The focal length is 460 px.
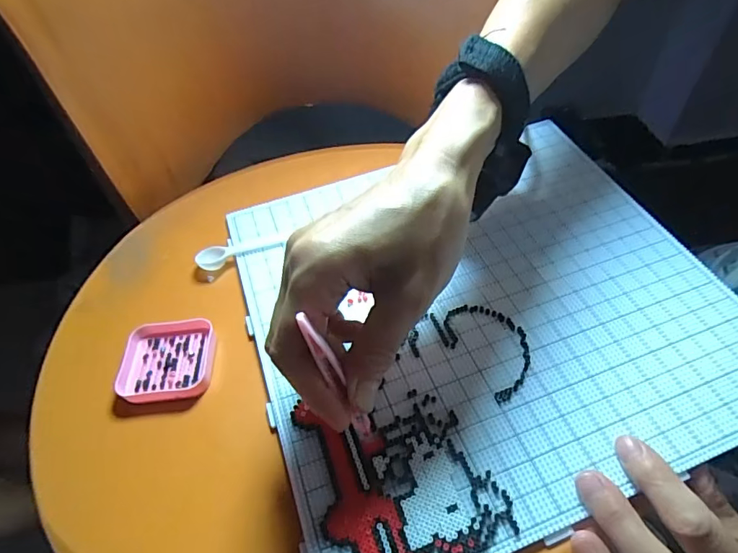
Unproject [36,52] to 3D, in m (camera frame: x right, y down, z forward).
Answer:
(-0.191, -0.128, 0.290)

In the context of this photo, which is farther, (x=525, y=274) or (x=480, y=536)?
(x=525, y=274)

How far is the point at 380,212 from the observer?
7.80 inches

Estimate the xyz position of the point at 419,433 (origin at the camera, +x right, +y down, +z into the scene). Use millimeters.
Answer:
(26, 81, 229)

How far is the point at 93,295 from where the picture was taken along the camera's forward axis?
12.38 inches

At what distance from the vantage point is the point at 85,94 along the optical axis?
1.051ft

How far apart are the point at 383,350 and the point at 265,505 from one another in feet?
0.331

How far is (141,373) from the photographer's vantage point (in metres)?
0.275

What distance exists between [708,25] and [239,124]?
0.821m

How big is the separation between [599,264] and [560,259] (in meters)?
0.024

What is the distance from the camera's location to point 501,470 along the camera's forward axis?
0.702 ft

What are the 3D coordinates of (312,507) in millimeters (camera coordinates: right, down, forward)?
(-26, 111, 213)

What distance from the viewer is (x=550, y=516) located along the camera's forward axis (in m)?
0.198

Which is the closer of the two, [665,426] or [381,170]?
[665,426]

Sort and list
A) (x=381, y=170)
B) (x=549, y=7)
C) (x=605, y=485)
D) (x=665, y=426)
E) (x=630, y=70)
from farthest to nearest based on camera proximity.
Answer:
(x=630, y=70) > (x=381, y=170) > (x=549, y=7) > (x=665, y=426) > (x=605, y=485)

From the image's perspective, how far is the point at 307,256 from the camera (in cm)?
18.8

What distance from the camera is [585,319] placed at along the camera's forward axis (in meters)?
0.266

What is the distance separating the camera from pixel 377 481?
215mm

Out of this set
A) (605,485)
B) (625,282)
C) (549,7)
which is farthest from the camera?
(625,282)

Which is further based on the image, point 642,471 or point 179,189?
point 179,189

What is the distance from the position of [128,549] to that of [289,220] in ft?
0.731

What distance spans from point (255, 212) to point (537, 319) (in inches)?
8.62

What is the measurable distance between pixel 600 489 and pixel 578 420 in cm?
4.0
